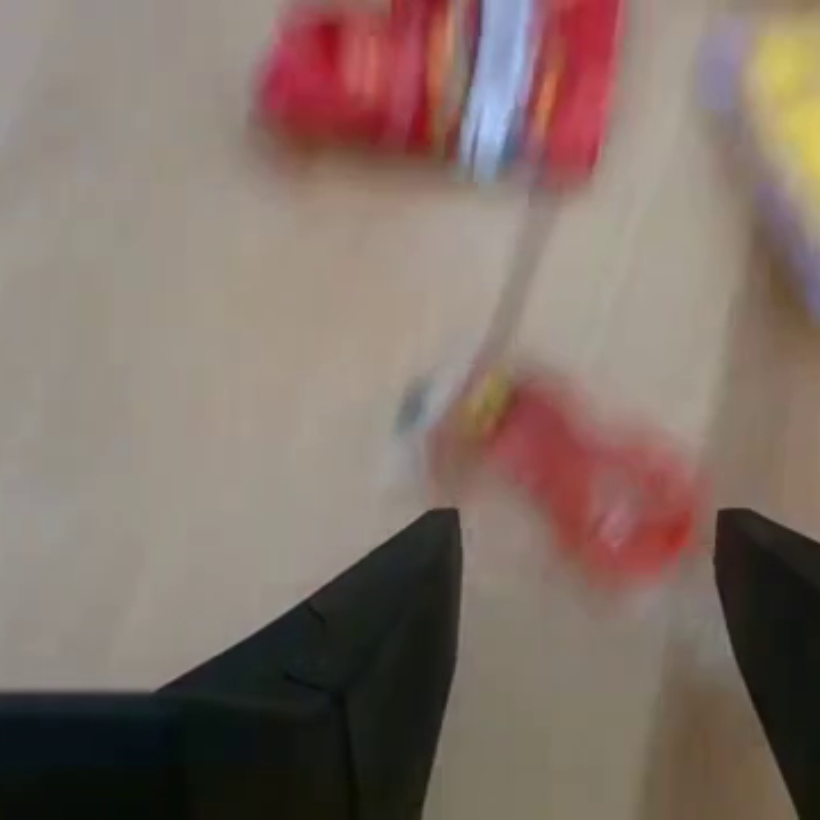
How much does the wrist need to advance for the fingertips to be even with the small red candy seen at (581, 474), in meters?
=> About 0.035 meters, forward only.
